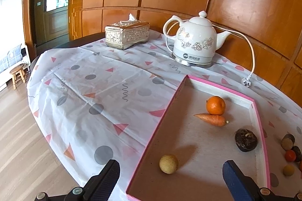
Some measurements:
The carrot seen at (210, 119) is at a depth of 257 millimetres.
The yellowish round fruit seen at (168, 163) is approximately 25 millimetres in width.
